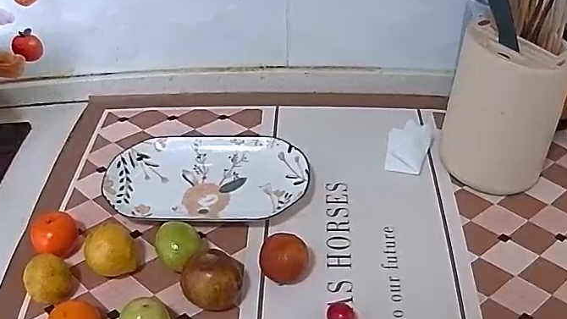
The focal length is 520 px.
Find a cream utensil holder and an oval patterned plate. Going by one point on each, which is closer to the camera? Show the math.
Cream utensil holder: pixel (506, 101), depth ≈ 59.3 cm
Oval patterned plate: pixel (191, 178), depth ≈ 69.9 cm
Depths: 59.3 < 69.9
Closer: cream utensil holder
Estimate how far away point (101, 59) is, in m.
0.802
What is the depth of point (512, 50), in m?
0.575
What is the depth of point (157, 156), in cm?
72.2
